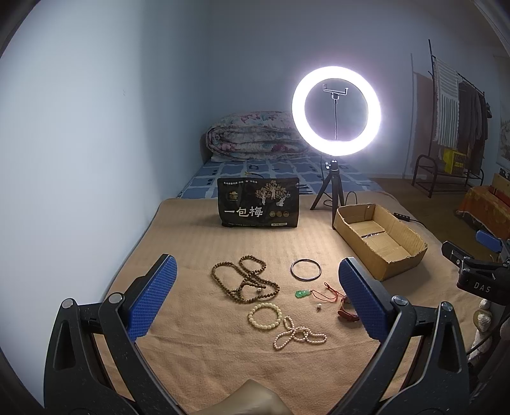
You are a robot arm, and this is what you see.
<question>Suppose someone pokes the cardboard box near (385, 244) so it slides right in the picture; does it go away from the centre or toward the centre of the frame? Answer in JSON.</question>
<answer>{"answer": "away from the centre"}</answer>
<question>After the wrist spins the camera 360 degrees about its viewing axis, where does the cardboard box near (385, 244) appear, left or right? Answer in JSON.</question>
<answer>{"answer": "right"}</answer>
